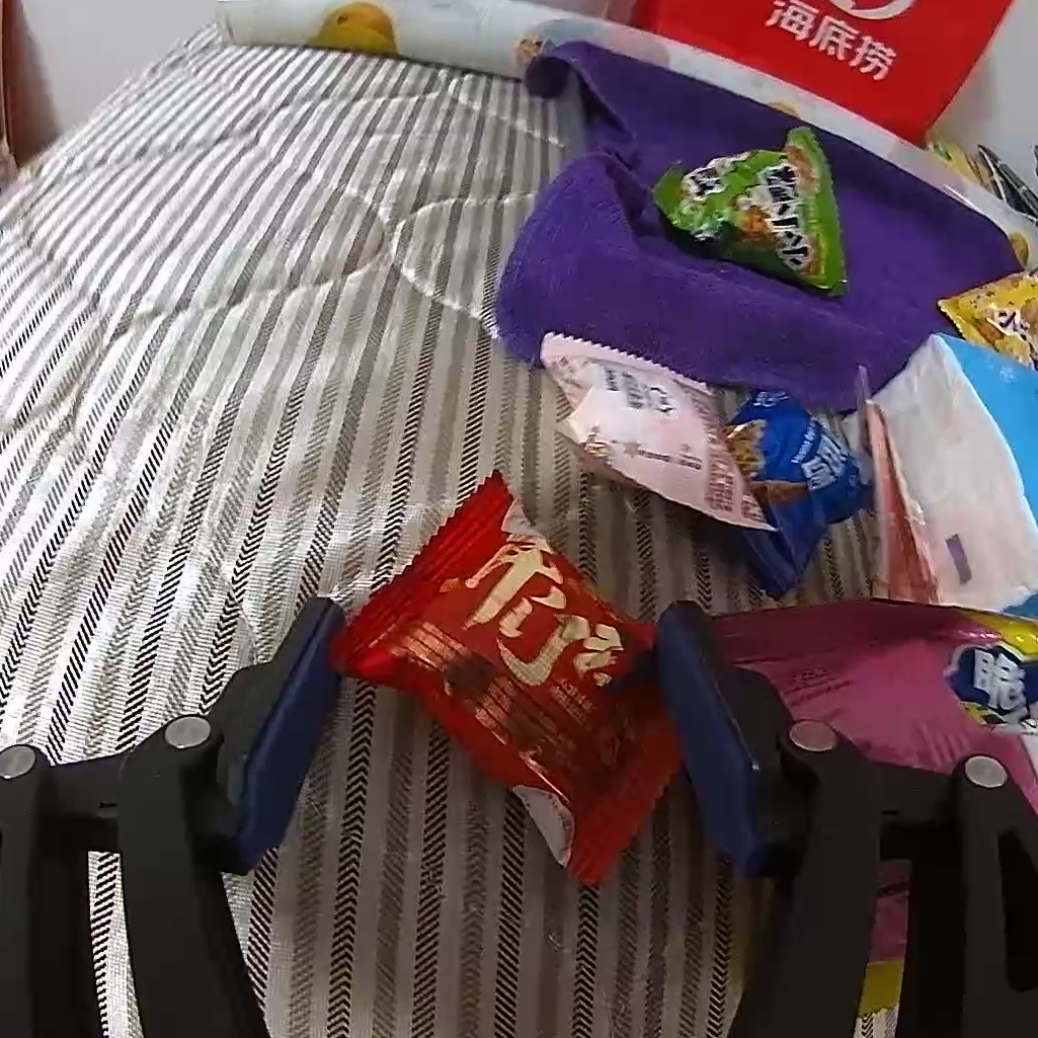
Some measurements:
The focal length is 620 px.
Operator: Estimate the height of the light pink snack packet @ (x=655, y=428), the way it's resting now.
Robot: 2.9 centimeters
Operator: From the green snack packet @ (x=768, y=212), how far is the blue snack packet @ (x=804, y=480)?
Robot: 11.4 centimeters
